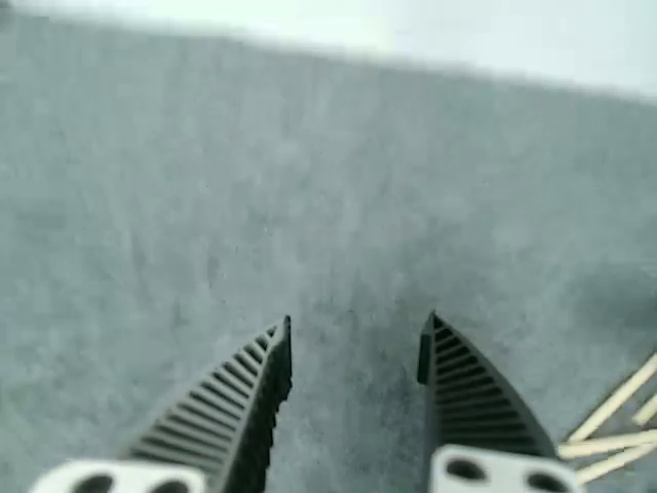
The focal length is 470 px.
### Report the depth value at pixel <567, 279>. In meters, please. Roughly is fine. Reply in plain English.
Looks like 0.24 m.

### For pixel <568, 207> and pixel <52, 394>, whose distance to the camera is larger? Reply in plain English.
Pixel <568, 207>, I'd say.

### Report the depth value at pixel <356, 314>. In meters, please. Roughly is fine. Reply in plain English.
About 0.23 m from the camera.

### please estimate depth for pixel <146, 390>
In meters, please. Roughly is fine. Reply in plain English.
About 0.22 m.

